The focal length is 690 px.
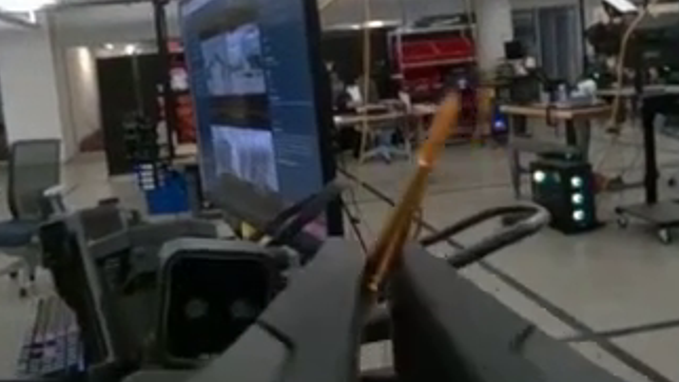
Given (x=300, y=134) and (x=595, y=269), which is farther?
(x=595, y=269)

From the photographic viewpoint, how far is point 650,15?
462.0 centimetres

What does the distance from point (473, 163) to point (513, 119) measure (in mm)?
575

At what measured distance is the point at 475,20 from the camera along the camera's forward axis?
18.403 ft

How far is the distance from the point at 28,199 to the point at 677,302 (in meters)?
3.97

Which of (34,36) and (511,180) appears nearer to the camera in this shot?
(34,36)

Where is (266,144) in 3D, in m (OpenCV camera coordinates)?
(-0.108, -0.070, 1.007)

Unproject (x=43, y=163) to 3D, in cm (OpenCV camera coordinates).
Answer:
(-204.7, -19.2, 464.3)

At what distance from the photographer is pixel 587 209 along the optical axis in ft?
16.02

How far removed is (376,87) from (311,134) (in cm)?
501.3

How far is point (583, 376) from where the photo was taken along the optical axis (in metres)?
0.07

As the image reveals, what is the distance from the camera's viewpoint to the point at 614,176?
5280mm

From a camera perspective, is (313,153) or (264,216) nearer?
(313,153)

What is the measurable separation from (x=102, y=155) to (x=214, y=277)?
5411 mm

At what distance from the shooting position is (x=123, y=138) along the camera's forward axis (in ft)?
17.08

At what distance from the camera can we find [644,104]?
4.69m

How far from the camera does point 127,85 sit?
524.2cm

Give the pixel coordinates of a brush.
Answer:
[405, 207]
